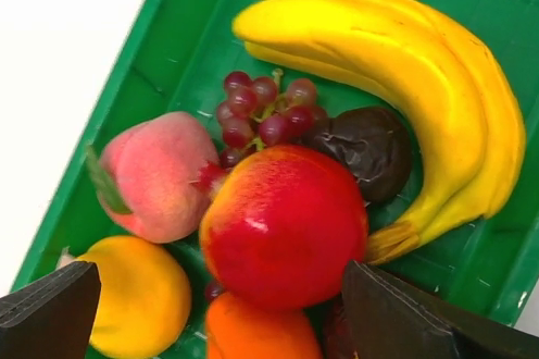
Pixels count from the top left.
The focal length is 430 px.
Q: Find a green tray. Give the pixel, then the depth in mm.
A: (191, 50), 297 mm
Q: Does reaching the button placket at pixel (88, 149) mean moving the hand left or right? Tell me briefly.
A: I can't see the button placket here.
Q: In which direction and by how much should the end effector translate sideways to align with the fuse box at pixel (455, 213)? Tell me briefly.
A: This photo doesn't show any fuse box.
